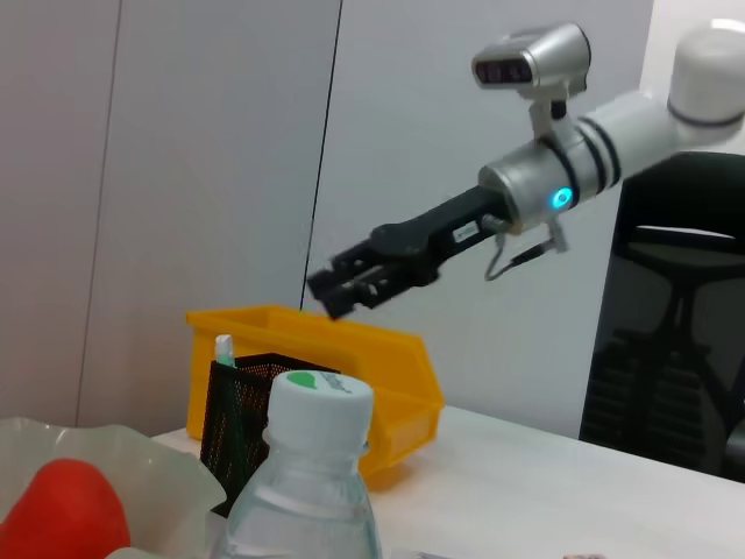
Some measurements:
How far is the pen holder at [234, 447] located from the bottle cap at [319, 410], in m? about 0.322 metres
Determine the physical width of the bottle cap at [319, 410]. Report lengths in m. about 0.031 metres
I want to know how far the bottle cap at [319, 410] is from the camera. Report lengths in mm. about 205 millimetres
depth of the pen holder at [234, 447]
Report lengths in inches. about 19.9 inches
